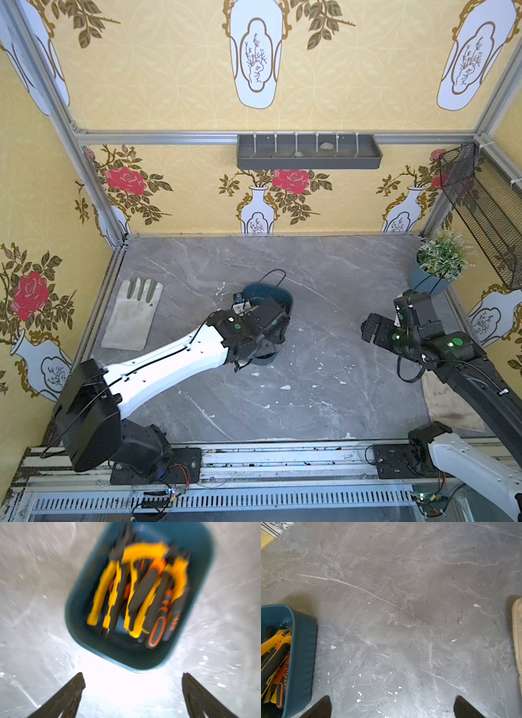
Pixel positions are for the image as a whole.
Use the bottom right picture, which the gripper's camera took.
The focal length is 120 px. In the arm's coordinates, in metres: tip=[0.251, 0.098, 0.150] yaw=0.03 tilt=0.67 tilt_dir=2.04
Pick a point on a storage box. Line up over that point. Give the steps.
Storage box: pixel (303, 658)
Where the gripper would land: (415, 672)
Offset right in the picture ~ -0.242 m
Offset up in the picture ~ 0.018 m
Picture right, in the arm's axes = (cos(yaw), sin(yaw)) = (cos(0.03), sin(0.03)) = (1.000, 0.030)
Picture up, in the arm's axes = (-sin(yaw), cos(yaw)) = (-0.030, 1.000)
Move = offset right * picture right + offset up * picture up = -0.242 * (1.000, 0.030) + 0.018 * (-0.030, 1.000) = (-0.243, 0.011) m
New position = tip + move = (0.251, 0.098) + (-0.243, 0.011) = (0.008, 0.109) m
Distance to move = sqrt((-0.243)**2 + 0.011**2) = 0.243 m
Already lined up (within 0.02 m)? 0.243 >= 0.02, so no
